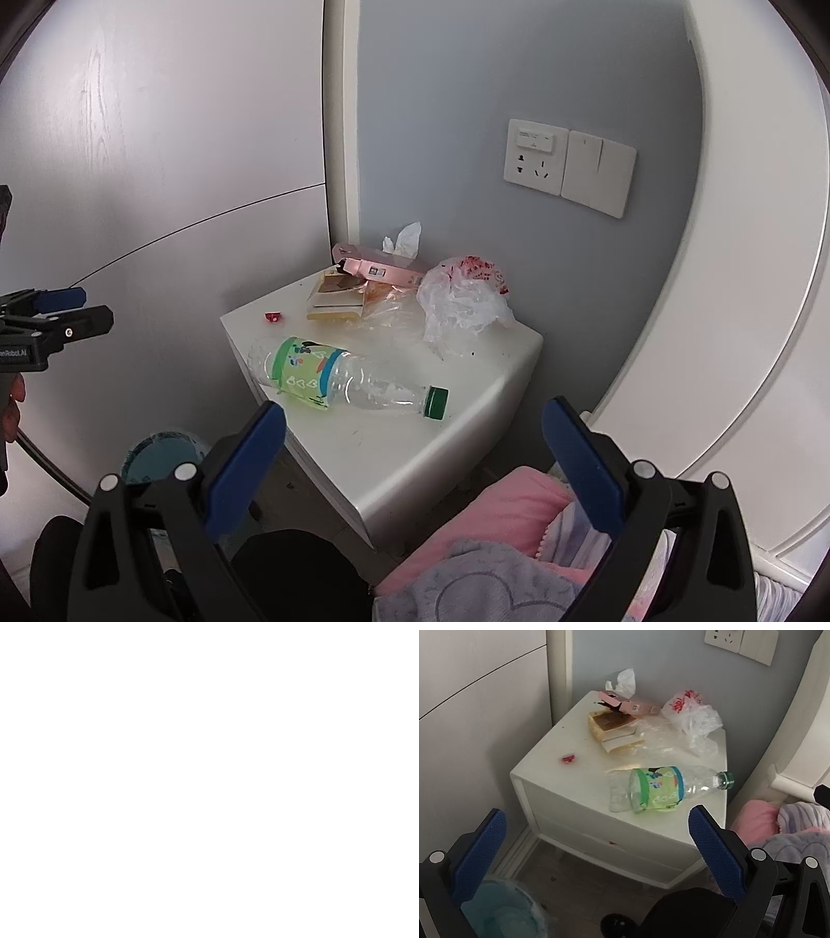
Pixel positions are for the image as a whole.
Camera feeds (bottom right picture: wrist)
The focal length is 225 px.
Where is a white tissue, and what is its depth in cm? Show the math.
Location: (624, 679)
Edges: (604, 683), (635, 683)
Span in the image = 635 - 604 = 31 px
Actual span ≈ 7.7 cm
Depth = focal length × actual span / span in the image = 225 × 7.7 / 31 = 55.9 cm
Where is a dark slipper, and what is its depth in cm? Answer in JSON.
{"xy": [620, 927], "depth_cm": 53.9}
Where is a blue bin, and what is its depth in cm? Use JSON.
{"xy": [512, 927], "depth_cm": 39.7}
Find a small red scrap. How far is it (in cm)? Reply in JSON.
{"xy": [568, 758], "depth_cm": 40.1}
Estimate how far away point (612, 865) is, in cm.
49.3
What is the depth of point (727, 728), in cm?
49.9
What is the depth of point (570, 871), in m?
0.729
